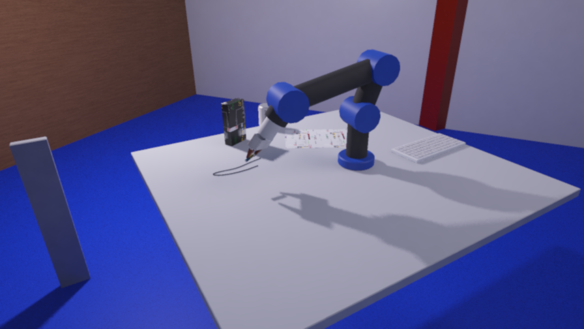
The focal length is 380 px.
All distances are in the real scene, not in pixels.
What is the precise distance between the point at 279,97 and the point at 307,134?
0.59 m

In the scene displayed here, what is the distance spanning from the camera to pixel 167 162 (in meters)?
1.45

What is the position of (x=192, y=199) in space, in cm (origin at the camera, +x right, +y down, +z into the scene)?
(-31.7, 11.1, 120.4)

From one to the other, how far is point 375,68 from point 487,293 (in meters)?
1.53

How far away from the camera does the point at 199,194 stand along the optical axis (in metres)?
1.23

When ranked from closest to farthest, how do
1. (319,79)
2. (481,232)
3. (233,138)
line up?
(481,232)
(319,79)
(233,138)

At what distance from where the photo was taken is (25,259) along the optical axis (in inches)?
92.18

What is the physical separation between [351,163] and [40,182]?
1538 millimetres

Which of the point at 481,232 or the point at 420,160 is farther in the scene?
the point at 420,160

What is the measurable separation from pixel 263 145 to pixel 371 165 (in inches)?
16.56

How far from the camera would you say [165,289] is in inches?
82.85

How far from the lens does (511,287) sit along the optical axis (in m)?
2.10

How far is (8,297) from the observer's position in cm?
206.2

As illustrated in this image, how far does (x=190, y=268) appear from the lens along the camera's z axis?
3.007 feet

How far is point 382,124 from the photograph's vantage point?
1809 millimetres

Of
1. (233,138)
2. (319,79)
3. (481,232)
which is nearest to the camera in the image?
(481,232)

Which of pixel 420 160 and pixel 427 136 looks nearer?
pixel 420 160

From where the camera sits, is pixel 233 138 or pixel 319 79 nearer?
pixel 319 79

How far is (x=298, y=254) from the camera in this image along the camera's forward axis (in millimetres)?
958

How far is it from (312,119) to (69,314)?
160.5 cm

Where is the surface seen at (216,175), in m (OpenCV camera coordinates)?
(-0.271, 0.041, 1.347)

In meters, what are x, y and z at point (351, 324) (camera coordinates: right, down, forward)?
(0.298, 0.795, 1.883)

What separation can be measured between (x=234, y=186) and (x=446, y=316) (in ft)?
4.47
